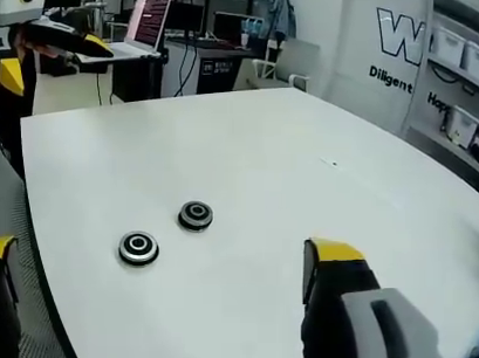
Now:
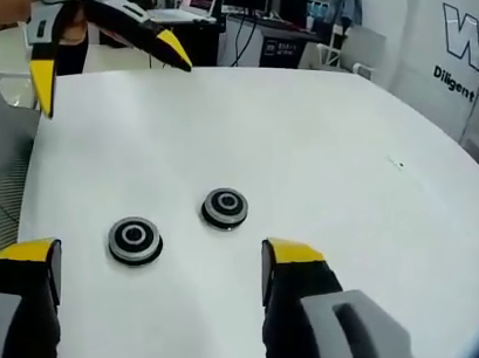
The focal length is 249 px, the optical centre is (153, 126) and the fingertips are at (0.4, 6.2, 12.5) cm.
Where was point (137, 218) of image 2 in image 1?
[137, 231]
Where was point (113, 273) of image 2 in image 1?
[124, 273]
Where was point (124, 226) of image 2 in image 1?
[130, 237]
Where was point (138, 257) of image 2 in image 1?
[143, 259]
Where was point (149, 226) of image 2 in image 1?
[147, 236]
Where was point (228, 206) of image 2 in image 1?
[198, 213]
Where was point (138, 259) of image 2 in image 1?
[142, 260]
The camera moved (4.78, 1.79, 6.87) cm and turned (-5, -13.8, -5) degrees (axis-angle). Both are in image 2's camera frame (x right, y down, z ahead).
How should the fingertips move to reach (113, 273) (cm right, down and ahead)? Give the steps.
In image 1: (124, 273)
Lens distortion: significant, but it mostly cancels in the depth
Corrected for the turn = (124, 273) rotated by (5, 13.8, 5) degrees = (173, 244)
Disparity in x = 173 - 113 = 60 px
Pixels from centre = 173 - 153 = 20 px
Depth = (focal length × move right - pixels from centre × move ahead) / disparity = (249 × 4.78 - 20 × 6.87) / 60 = (1190.22 - 137.4) / 60 = 1052.82 / 60 = 17.5 cm
Right of the camera ≈ -3.3 cm
Down from the camera ≈ 11.9 cm
From the fingertips = (right, down, depth) - fingertips = (-3.3, 11.9, 17.5) - (0.4, 6.2, 12.5) = (-3.7, 5.7, 5.0) cm
Would the fingertips close on that exact spot? no
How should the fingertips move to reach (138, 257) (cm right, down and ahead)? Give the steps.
In image 1: (143, 259)
Lens distortion: significant, but it mostly cancels in the depth
Corrected for the turn = (143, 259) rotated by (5, 13.8, 5) degrees = (192, 235)
Disparity in x = 192 - 138 = 54 px
Pixels from centre = 192 - 153 = 39 px
Depth = (focal length × move right - pixels from centre × move ahead) / disparity = (249 × 4.78 - 39 × 6.87) / 54 = (1190.22 - 267.93) / 54 = 922.29 / 54 = 17.1 cm
Right of the camera ≈ -1.2 cm
Down from the camera ≈ 10.0 cm
From the fingertips = (right, down, depth) - fingertips = (-1.2, 10.0, 17.1) - (0.4, 6.2, 12.5) = (-1.6, 3.8, 4.6) cm
Would the fingertips close on that exact spot? no
